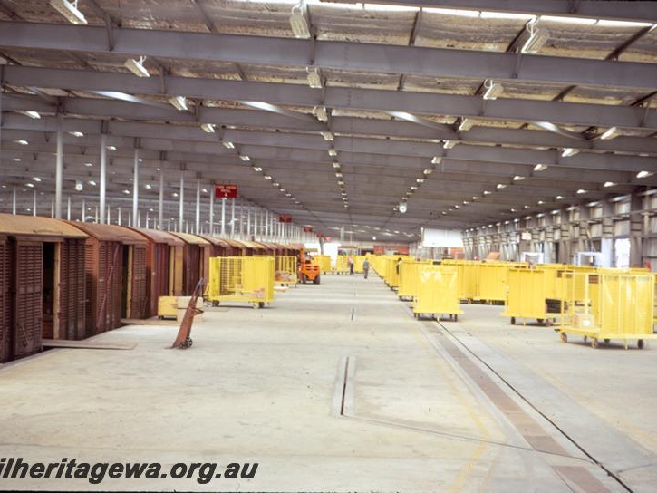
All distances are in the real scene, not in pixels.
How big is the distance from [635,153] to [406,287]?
12.7 metres

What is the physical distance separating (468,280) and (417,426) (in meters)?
24.4

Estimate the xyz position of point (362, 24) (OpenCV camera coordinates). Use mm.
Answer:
(668, -4319, 14508)

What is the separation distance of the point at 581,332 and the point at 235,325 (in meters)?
9.21

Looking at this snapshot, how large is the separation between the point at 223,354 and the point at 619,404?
7513 millimetres

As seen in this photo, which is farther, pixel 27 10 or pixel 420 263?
pixel 420 263

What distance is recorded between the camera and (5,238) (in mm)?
12919

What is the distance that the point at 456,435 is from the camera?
328 inches

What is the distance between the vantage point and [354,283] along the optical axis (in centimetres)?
5640

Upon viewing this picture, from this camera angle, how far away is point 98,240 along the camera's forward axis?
57.0 feet

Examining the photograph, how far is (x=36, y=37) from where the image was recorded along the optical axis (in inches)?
580

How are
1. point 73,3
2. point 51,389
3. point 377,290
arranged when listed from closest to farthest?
point 51,389 → point 73,3 → point 377,290

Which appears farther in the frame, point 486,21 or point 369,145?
point 369,145

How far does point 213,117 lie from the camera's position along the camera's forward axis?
2281 centimetres

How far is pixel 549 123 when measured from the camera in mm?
21222

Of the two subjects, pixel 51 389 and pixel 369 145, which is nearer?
pixel 51 389

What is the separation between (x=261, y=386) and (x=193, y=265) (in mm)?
17844

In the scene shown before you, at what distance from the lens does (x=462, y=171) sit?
30746 mm

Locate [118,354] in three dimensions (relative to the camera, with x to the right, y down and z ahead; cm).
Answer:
(-404, 208, 1431)

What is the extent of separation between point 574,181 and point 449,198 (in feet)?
37.9

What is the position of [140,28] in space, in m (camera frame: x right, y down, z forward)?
(-3.76, -4.37, 14.93)

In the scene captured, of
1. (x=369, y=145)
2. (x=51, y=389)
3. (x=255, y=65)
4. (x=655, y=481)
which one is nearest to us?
(x=655, y=481)

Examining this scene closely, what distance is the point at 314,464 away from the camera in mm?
6933
